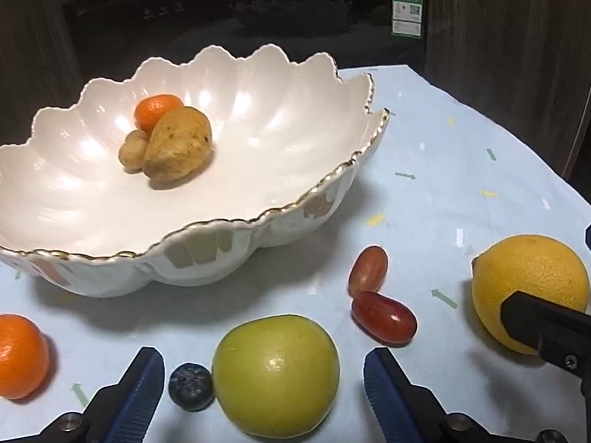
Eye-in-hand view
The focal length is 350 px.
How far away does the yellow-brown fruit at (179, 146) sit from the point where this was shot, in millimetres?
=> 232 mm.
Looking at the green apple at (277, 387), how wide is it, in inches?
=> 1.8 in.
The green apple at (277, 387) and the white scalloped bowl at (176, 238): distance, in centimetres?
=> 5.9 cm.
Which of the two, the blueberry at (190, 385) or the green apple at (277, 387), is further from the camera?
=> The blueberry.
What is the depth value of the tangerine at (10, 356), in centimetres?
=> 13.3 cm.
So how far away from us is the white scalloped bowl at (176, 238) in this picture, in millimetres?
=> 116 mm.
